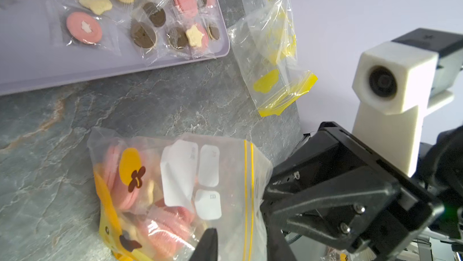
What's the horizontal offset of the lilac tray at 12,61 from the tool tip in this view?
=> left 7.9 inches
Is the lilac tray beyond where the jaws end up after a 2 inches advance along their pointing direction?
=> yes
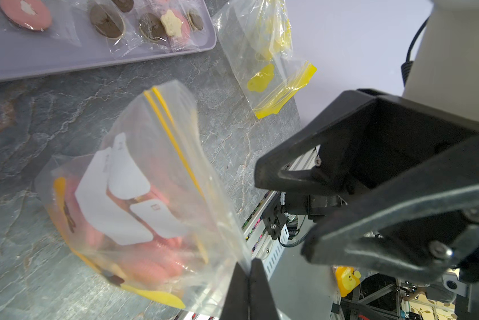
What's the horizontal offset of the ziploc bag at 250,22 from the tool tip in this view?
=> right 0.4 inches
Is the tray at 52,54 beyond where the jaws end up after a 10 inches advance along their pointing direction?
=> no
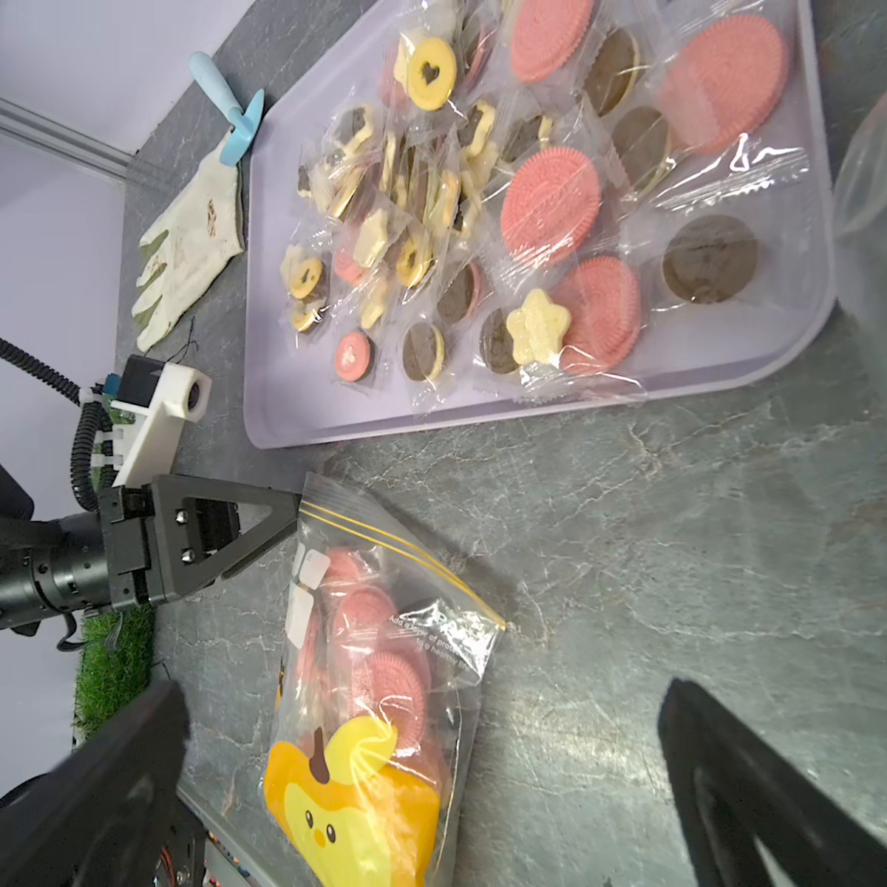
What's the horizontal offset of the ziploc bag at 393,633 from the tool tip in this view?
=> left 0.6 inches
Is the ziploc bag at 393,633 beyond where the jaws end up after a 10 inches advance along their pointing direction?
=> no
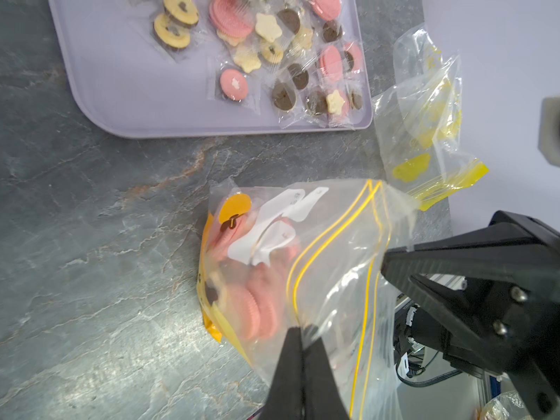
What's the horizontal offset of the lilac plastic tray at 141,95 from the tool tip in this view?
=> left 5.5 inches
Is the lilac plastic tray beyond where the jaws end up after a 3 inches advance along their pointing direction?
=> yes
